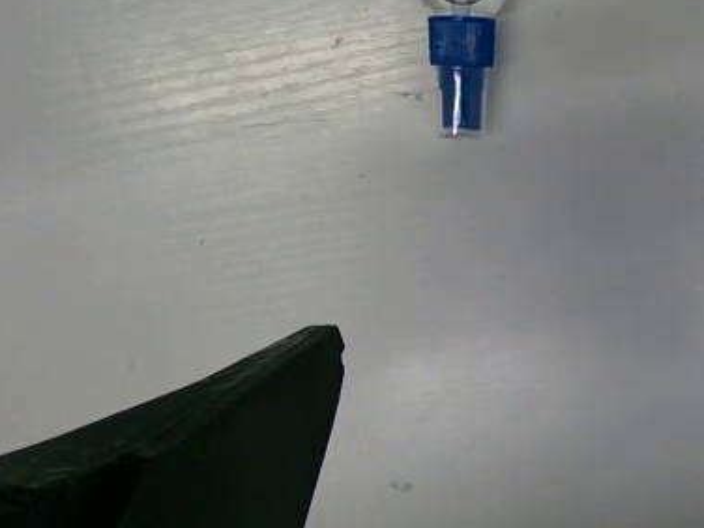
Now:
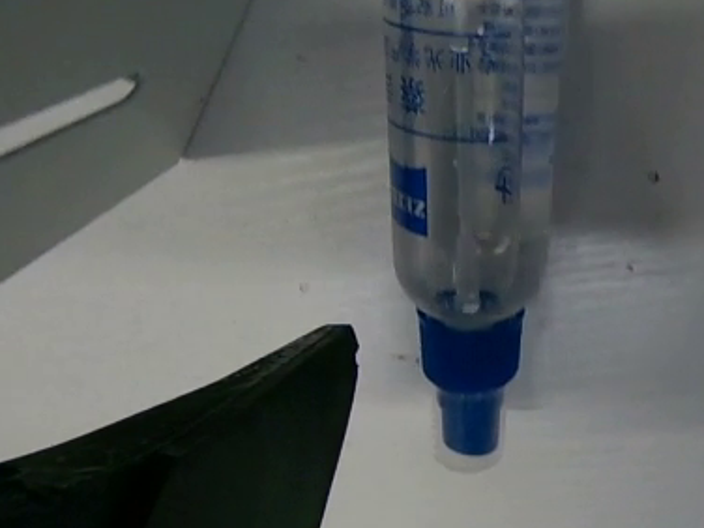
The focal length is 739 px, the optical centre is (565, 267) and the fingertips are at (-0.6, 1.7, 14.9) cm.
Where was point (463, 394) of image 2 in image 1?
[458, 67]
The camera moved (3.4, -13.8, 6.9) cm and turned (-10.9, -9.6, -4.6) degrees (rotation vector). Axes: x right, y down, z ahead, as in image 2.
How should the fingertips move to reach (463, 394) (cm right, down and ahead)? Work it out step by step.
Same point in image 1: (458, 67)
Lens distortion: small
Without the rotation = (458, 67) rotated by (10.9, 9.6, 4.6) degrees = (603, -95)
Disparity in y = -95 - 394 = -489 px
Pixels from centre = -95 - 267 = -362 px
Depth = (focal length * move down - pixels from centre * move ahead) / disparity = (739 * (-13.8) - (-362) * 6.9) / (-489) = (-10198.2 - (-2497.8)) / (-489) = -7700.4 / (-489) = 15.7 cm
Right of the camera = (x - centre x) * depth / focal length = (463 - 565) * 15.7 / 739 = -2.2 cm
Down from the camera = (y - centre y) * depth / focal length = (394 - 267) * 15.7 / 739 = 2.7 cm
Offset = (right, down, depth) - fingertips = (-2.2, 2.7, 15.7) - (-0.6, 1.7, 14.9) = (-1.6, 1.0, 0.8) cm
Is that point where the fingertips would close? maybe
